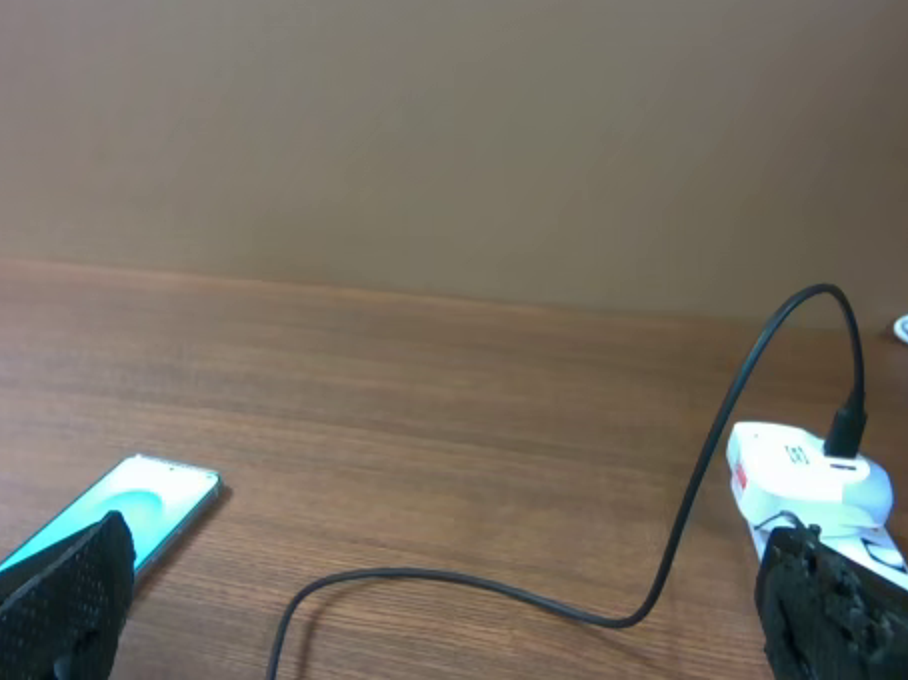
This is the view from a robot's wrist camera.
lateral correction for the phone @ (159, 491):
left
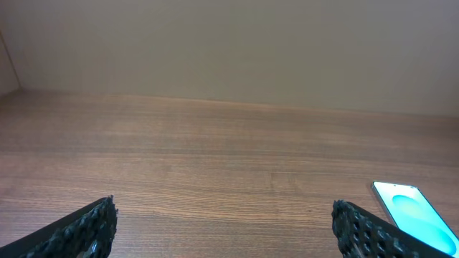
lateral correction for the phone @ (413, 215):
right
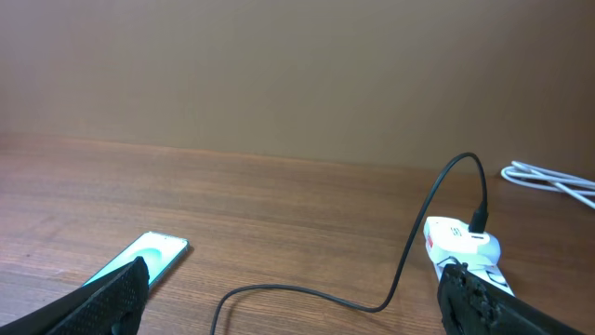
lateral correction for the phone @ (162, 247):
left
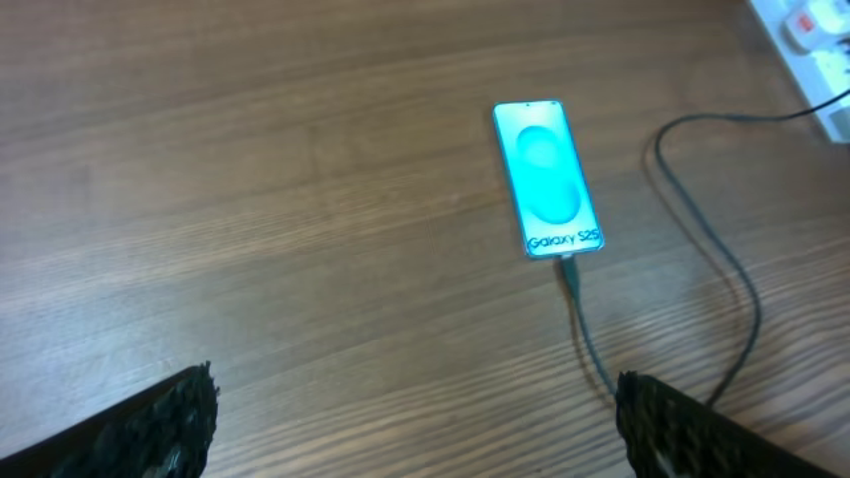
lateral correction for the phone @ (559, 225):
right
